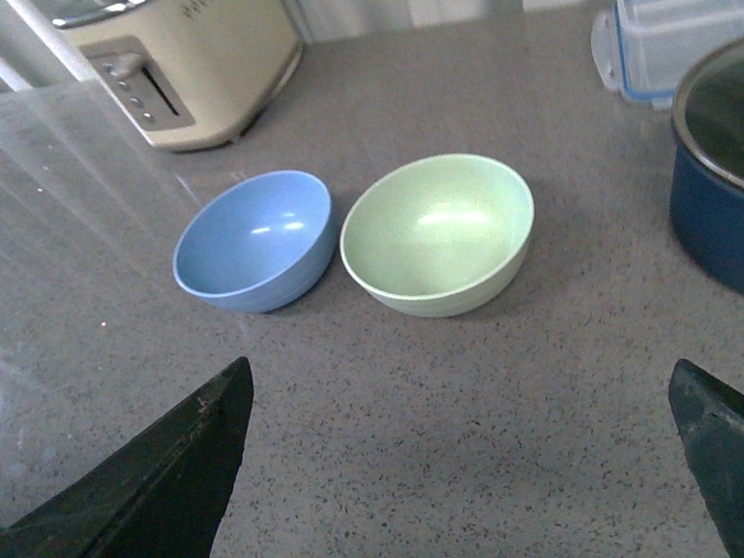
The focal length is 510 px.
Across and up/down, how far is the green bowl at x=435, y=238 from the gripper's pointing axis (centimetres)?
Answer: Right: 1.2 cm; down: 11.8 cm.
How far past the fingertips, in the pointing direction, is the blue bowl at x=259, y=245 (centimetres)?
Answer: 30.8 cm.
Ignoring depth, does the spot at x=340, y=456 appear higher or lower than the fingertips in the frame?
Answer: Lower.
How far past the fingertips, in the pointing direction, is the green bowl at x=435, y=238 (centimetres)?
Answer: 27.8 cm.
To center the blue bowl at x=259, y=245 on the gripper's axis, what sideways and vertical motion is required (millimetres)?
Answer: Left: 138 mm; down: 141 mm.
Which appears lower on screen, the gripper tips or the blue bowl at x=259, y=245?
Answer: The gripper tips.
